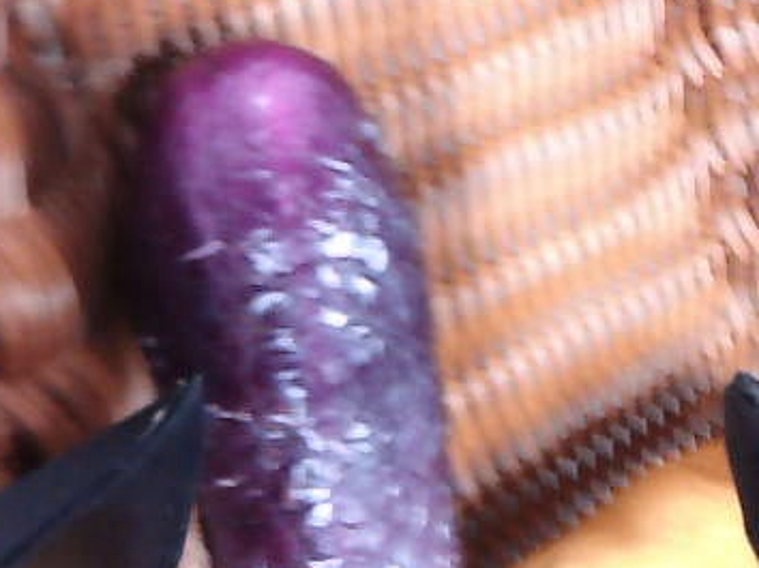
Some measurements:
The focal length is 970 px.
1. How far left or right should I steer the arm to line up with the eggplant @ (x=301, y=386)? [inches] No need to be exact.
Left: 1 in.
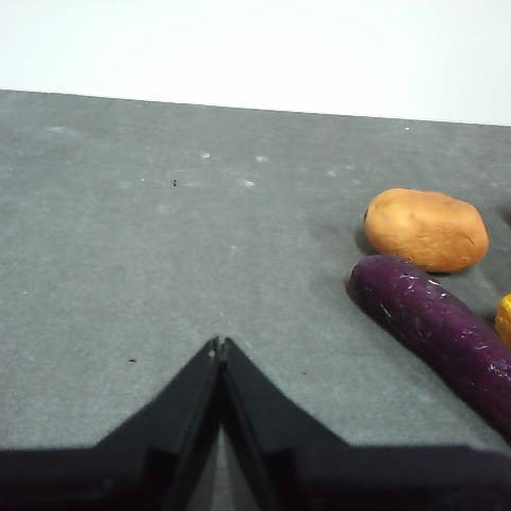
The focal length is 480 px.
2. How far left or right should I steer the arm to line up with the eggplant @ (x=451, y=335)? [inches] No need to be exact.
Right: 5 in.
